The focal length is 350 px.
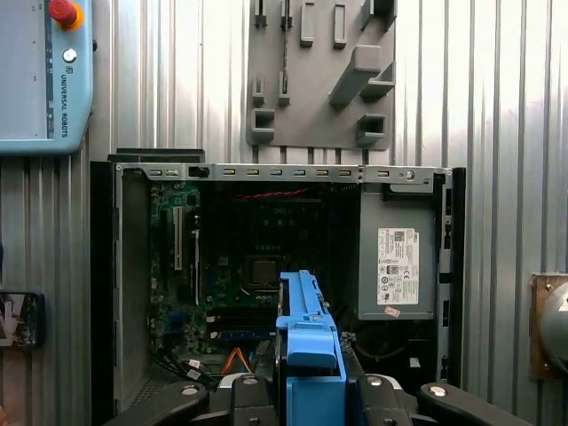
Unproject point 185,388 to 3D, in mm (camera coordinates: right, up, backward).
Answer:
(-30, -52, -105)

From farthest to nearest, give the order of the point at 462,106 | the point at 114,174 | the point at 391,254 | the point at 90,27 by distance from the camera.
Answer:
the point at 462,106
the point at 90,27
the point at 391,254
the point at 114,174

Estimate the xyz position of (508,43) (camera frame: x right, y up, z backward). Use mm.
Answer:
(334, 257, -516)

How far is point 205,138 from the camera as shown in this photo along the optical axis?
493 millimetres

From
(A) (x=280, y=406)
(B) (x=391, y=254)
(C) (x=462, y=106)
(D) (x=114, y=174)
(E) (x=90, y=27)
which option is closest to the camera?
(A) (x=280, y=406)

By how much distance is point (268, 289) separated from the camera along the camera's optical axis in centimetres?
48.8

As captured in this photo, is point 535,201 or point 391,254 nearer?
point 391,254

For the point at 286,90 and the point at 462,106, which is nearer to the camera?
the point at 286,90

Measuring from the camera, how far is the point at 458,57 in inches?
20.18

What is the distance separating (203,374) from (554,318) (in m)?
0.50

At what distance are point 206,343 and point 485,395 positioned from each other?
1.402ft

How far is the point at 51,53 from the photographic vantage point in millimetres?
445

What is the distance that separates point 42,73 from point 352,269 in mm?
460

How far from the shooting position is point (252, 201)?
48.6 centimetres

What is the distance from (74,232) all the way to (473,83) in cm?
61.4

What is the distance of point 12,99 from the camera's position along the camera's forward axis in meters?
0.45

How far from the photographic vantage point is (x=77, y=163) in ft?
1.59

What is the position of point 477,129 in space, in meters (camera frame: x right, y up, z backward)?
(0.286, 0.130, -0.516)

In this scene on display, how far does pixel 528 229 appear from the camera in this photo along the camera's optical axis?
52.4cm

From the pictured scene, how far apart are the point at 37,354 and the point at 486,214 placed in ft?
2.23

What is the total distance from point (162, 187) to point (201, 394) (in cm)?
41.2

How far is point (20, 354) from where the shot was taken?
488mm

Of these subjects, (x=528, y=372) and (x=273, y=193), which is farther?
(x=528, y=372)
